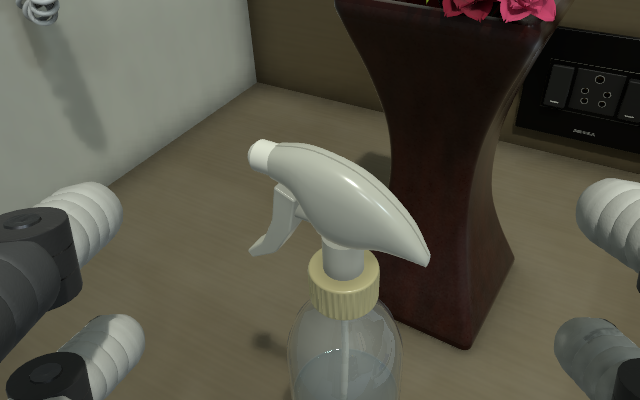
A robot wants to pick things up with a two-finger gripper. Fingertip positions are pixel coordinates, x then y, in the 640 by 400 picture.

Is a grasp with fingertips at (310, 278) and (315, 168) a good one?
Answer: Yes

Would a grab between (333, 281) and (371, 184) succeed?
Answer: Yes

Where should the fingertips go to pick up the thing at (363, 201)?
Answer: [[304, 266], [404, 199]]

